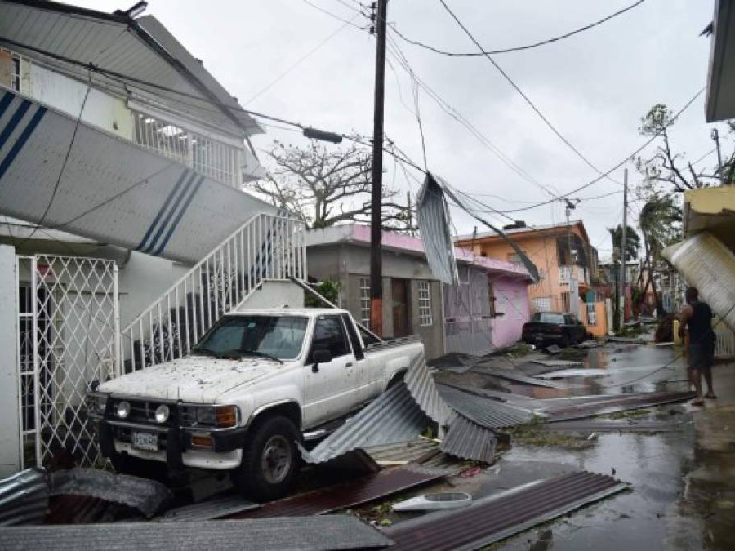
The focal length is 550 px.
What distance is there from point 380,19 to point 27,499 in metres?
8.77

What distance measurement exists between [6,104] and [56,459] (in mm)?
3933

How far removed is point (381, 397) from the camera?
6569 mm

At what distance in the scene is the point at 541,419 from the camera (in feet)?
27.1

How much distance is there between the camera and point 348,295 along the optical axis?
498 inches

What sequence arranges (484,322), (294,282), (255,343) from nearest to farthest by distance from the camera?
(255,343) < (294,282) < (484,322)

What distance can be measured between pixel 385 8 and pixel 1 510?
9.09 meters

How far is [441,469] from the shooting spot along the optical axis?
588cm

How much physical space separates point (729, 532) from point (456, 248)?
50.9 ft

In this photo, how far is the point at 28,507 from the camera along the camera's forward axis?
427 centimetres

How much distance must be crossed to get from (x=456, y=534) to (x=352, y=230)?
28.1ft

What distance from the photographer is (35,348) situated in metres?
5.70

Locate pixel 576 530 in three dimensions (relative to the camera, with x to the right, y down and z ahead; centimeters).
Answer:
(160, 195, 422)

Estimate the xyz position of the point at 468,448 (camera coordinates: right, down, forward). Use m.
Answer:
(1.16, 1.99, 6.33)

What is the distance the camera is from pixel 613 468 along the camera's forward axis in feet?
19.0

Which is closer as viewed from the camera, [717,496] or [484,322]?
[717,496]

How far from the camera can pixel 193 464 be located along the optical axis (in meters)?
4.82

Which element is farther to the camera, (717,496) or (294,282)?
(294,282)

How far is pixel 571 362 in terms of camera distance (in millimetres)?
16803

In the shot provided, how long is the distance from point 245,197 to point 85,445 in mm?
4711

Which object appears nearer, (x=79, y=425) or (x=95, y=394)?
(x=95, y=394)

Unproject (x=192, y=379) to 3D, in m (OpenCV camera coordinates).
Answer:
(-1.65, 0.98, 5.22)

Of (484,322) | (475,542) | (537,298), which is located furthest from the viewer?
(537,298)
